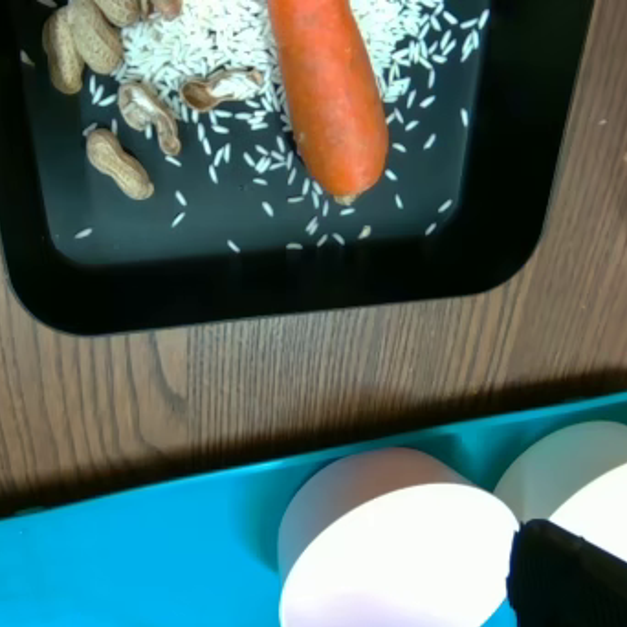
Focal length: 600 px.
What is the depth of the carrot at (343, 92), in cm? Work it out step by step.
True size ≈ 2.9 cm
Opposite edges: (287, 104), (375, 86)
Apparent size = √((375 - 287)² + (104 - 86)²) = 90 px
Depth = focal length · true size / apparent size = 600 · 2.9 / 90 = 19.3 cm
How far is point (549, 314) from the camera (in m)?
0.28
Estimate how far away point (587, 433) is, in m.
0.30
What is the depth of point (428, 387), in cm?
29.0
